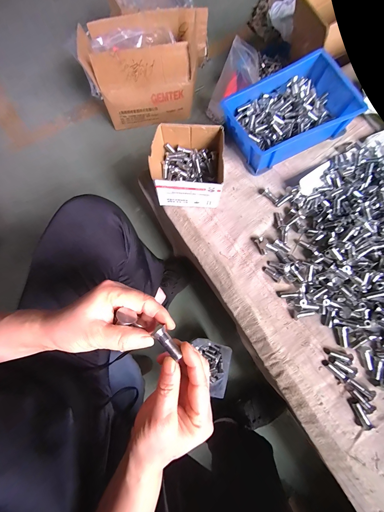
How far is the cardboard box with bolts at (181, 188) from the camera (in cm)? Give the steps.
Endpoints: (184, 124), (184, 206)
Physical size ≈ 17.6 cm
Size in pixels = 206 - 124 = 82 px
Focal length ≈ 220 px
Depth = focal length * physical size / size in pixels = 220 * 17.6 / 82 = 47.2 cm
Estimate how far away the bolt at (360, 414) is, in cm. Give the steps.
Endpoints: (348, 398), (368, 430)
Physical size ≈ 6.0 cm
Size in pixels = sqrt((368 - 348)^2 + (430 - 398)^2) = 38 px
Depth = focal length * physical size / size in pixels = 220 * 6.0 / 38 = 34.7 cm
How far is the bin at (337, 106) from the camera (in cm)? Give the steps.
Endpoints: (234, 143), (350, 80)
Physical size ≈ 29.7 cm
Size in pixels = sqrt((350 - 234)^2 + (143 - 80)^2) = 132 px
Depth = focal length * physical size / size in pixels = 220 * 29.7 / 132 = 49.5 cm
